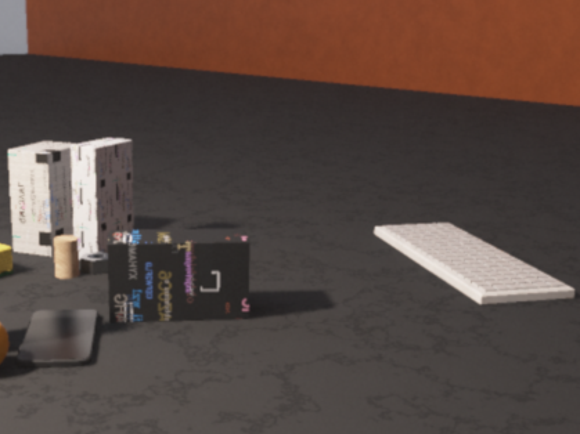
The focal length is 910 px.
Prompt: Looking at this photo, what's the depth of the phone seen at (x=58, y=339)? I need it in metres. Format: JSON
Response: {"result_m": 0.95}

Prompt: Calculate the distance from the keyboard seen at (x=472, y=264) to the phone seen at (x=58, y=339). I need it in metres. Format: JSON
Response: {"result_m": 0.58}

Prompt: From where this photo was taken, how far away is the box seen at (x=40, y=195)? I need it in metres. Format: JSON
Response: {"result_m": 1.27}

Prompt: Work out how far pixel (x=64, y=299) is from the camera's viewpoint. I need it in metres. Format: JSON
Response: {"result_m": 1.11}

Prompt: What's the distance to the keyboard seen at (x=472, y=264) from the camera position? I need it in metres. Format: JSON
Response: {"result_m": 1.25}

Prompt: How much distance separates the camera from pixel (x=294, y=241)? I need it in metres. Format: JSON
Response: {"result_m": 1.41}

